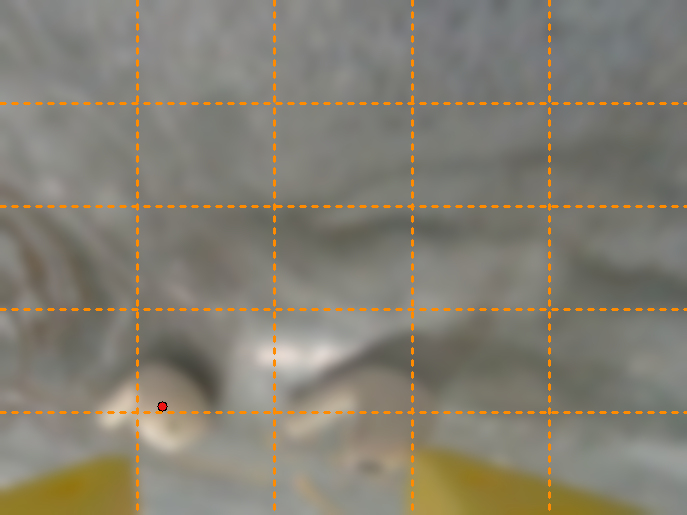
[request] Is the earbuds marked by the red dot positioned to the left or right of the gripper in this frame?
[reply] Hmm, left.
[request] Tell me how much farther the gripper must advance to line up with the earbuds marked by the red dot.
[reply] 2.2 cm.
